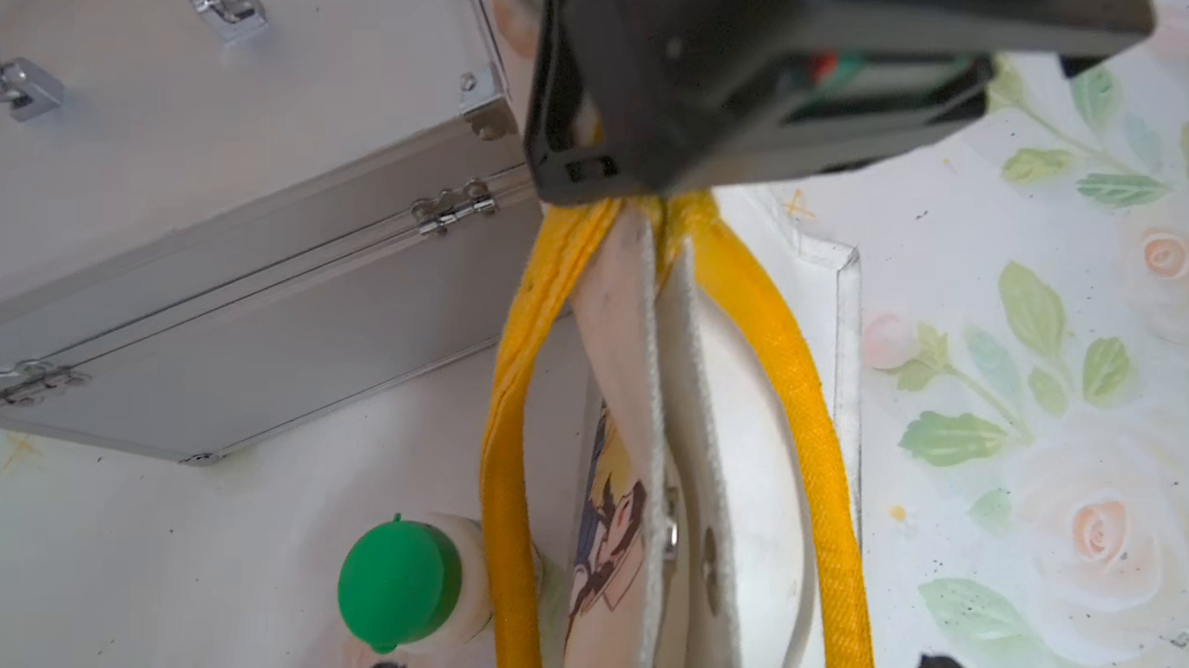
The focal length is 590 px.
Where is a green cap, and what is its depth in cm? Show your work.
Position in the image: (399, 577)
Edges: (357, 542), (440, 625)
Apparent size = sqrt((440 - 357)^2 + (625 - 542)^2) = 117 px
Actual size ≈ 4.1 cm
Distance = focal length * actual size / apparent size = 590 * 4.1 / 117 = 20.7 cm
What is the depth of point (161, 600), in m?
0.321
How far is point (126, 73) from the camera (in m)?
0.221
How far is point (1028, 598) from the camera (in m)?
0.281
